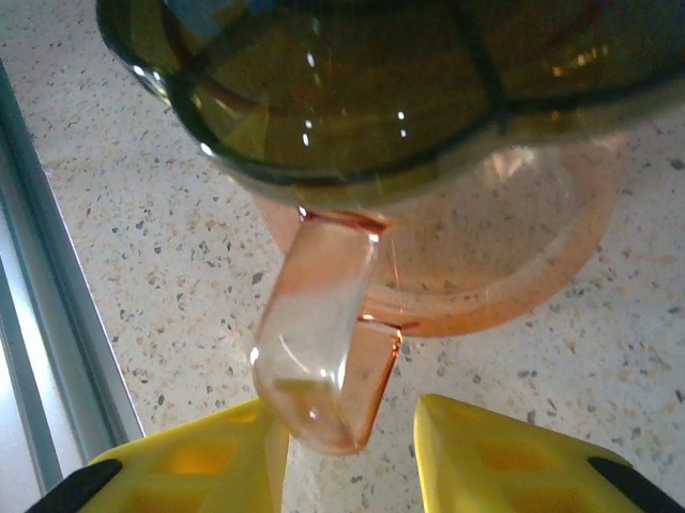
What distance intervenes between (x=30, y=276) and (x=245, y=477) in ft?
0.584

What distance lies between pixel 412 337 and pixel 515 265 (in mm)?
38

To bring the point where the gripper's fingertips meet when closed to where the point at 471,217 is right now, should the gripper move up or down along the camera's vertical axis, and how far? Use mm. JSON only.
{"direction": "up", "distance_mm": 49}

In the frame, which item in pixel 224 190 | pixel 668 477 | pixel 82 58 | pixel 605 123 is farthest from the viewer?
pixel 82 58

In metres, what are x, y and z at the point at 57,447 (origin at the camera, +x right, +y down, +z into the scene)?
(-0.104, 0.068, 0.151)

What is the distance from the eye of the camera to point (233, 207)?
16.3 centimetres

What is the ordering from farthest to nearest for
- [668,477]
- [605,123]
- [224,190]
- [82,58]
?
[82,58] > [224,190] > [605,123] > [668,477]

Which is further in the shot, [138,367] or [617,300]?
[138,367]

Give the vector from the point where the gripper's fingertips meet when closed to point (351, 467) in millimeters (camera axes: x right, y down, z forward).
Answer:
(1, 26, 28)

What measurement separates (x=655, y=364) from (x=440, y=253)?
6.4 cm

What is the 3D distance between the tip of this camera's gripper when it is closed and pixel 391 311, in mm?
46

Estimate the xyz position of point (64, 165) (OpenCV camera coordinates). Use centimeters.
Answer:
(-13.5, -4.6, 20.1)

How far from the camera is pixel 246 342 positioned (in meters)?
0.143

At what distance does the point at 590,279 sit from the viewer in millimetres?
120

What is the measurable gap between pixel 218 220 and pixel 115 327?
5.7 cm

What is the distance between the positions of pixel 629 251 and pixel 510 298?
0.118 feet

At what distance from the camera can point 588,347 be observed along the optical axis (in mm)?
114

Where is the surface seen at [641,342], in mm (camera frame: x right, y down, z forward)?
(80, 22, 111)

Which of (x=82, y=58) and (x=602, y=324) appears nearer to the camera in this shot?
(x=602, y=324)

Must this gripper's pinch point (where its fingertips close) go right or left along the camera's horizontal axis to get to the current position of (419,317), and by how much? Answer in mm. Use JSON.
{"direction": "right", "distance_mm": 22}

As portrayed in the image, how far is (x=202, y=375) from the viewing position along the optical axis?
0.471ft

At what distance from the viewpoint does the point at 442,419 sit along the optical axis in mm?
76

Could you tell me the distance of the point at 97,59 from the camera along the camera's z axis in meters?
0.221

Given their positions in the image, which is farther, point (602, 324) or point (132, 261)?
point (132, 261)

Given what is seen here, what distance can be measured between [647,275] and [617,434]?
4.4 cm

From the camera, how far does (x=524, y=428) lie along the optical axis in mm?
72

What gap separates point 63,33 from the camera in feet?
0.782
